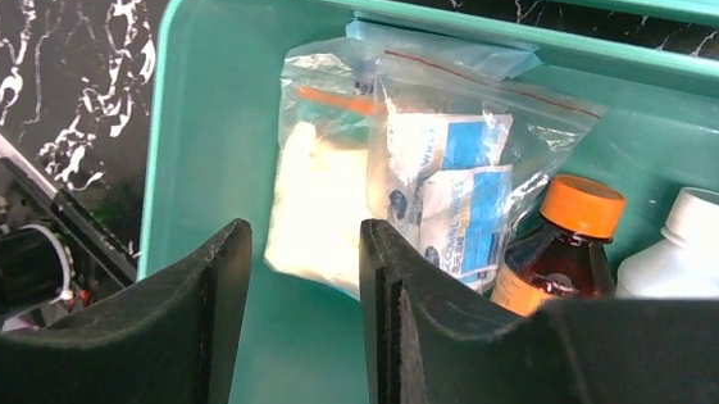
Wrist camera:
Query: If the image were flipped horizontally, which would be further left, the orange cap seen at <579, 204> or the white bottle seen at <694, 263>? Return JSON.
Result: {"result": "the white bottle"}
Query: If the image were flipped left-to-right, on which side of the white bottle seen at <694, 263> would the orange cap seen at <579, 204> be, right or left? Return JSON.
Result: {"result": "right"}
